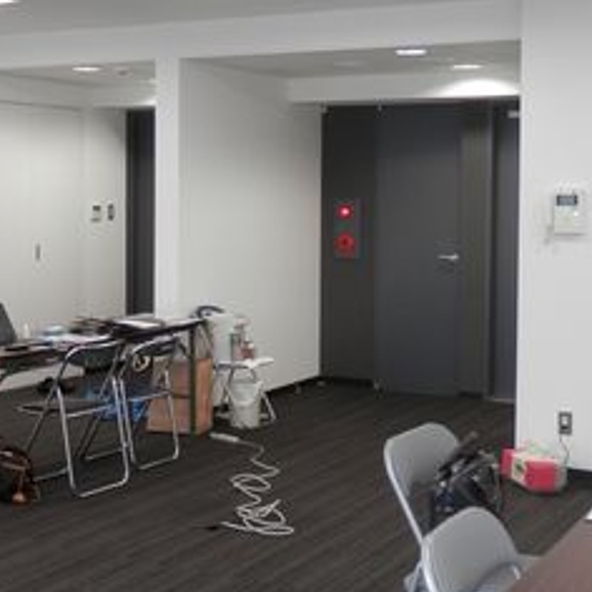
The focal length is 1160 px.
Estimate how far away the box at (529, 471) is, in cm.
589.3
